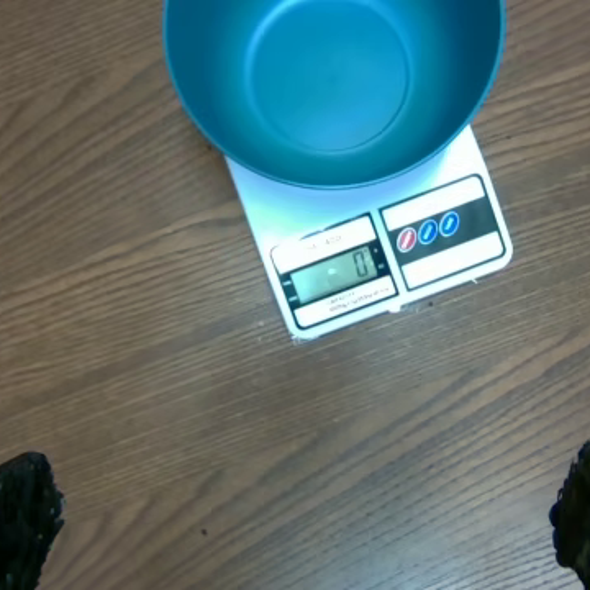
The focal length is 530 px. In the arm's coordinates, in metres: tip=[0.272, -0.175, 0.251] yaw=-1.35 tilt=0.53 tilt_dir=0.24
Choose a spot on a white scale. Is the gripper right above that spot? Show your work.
White scale: at (372, 246)
Going straight down, the gripper lands at: (320, 375)
Offset right in the image ≈ 0.033 m
Offset up in the image ≈ 0.082 m
Image right, in the arm's axes = (cos(yaw), sin(yaw)) = (cos(-1.35), sin(-1.35)) = (0.219, -0.976)
Image up, in the arm's axes = (-sin(yaw), cos(yaw)) = (0.976, 0.219)
Move = offset right × image right + offset up × image up = 0.033 × (0.219, -0.976) + 0.082 × (0.976, 0.219) = (0.087, -0.014) m
New position = tip + move = (0.272, -0.175) + (0.087, -0.014) = (0.359, -0.189) m
Distance to move = √(0.087² + (-0.014)²) = 0.088 m
Lined up (within 0.02 m)? 0.088 ≥ 0.02, so no
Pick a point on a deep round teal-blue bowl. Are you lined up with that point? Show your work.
Deep round teal-blue bowl: at (333, 89)
Going straight down, the gripper lands at: (320, 375)
Offset right in the image ≈ 0.007 m
Offset up in the image ≈ 0.179 m
Image right, in the arm's axes = (cos(yaw), sin(yaw)) = (cos(-1.35), sin(-1.35)) = (0.219, -0.976)
Image up, in the arm's axes = (-sin(yaw), cos(yaw)) = (0.976, 0.219)
Move = offset right × image right + offset up × image up = 0.007 × (0.219, -0.976) + 0.179 × (0.976, 0.219) = (0.176, 0.032) m
New position = tip + move = (0.272, -0.175) + (0.176, 0.032) = (0.448, -0.143) m
Distance to move = √(0.176² + 0.032²) = 0.179 m
Lined up (within 0.02 m)? 0.179 ≥ 0.02, so no
